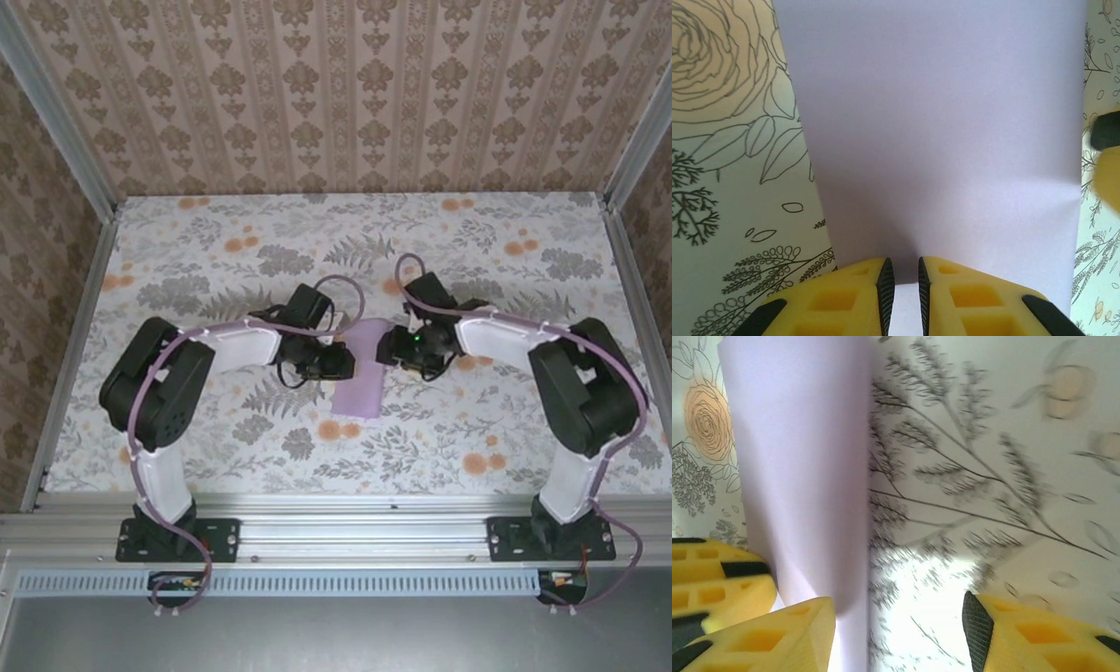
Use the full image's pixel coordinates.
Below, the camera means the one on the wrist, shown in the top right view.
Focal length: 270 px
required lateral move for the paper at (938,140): Right
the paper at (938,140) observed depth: 4 inches
